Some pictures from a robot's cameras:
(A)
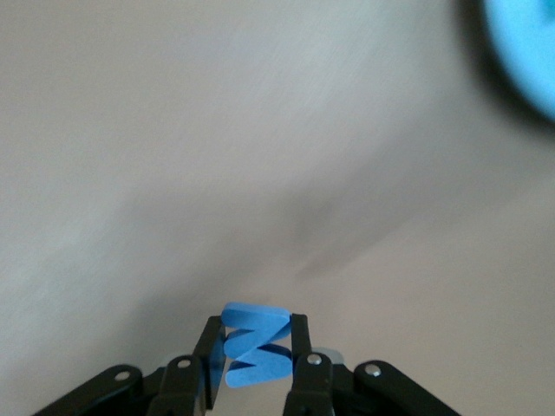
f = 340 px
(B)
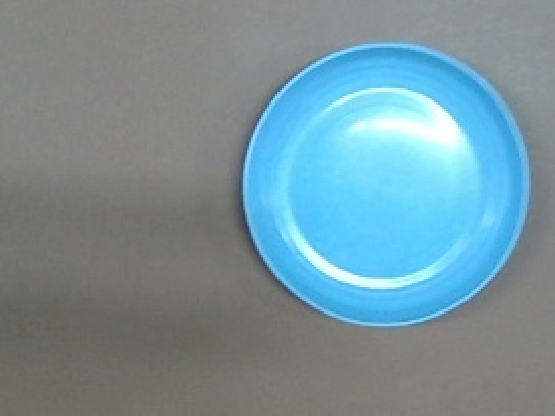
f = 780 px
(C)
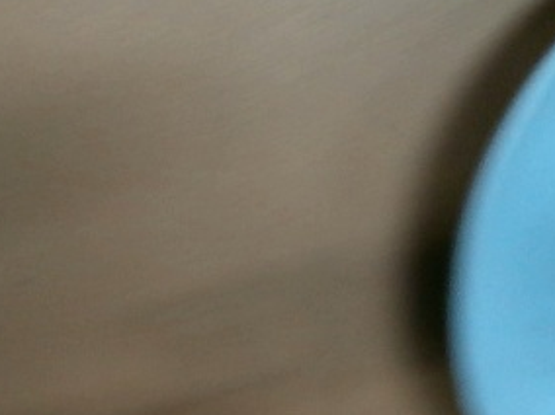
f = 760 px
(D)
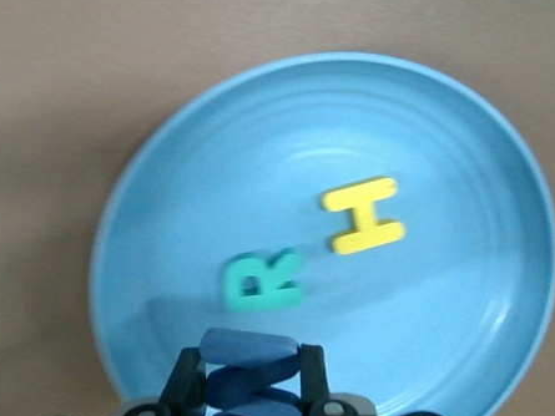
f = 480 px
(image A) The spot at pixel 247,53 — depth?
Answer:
approximately 208 mm
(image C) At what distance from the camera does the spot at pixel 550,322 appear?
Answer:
approximately 233 mm
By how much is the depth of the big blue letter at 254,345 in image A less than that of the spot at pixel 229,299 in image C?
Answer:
68 mm
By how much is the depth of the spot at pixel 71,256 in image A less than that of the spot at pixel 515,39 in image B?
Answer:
324 mm
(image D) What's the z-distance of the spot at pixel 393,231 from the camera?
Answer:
approximately 212 mm
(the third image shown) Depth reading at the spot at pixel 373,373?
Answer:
approximately 230 mm
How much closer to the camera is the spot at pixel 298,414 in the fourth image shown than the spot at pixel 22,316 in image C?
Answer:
56 mm
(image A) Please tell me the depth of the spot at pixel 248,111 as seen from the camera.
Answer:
approximately 214 mm
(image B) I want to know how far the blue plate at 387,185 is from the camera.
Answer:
approximately 557 mm
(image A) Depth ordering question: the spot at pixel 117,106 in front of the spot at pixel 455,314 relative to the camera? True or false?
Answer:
true
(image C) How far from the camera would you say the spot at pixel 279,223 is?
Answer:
approximately 215 mm
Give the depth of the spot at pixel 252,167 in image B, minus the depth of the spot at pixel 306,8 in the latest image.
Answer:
347 mm
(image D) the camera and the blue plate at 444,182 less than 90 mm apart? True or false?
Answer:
false
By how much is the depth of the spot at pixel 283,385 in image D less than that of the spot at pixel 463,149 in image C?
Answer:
32 mm
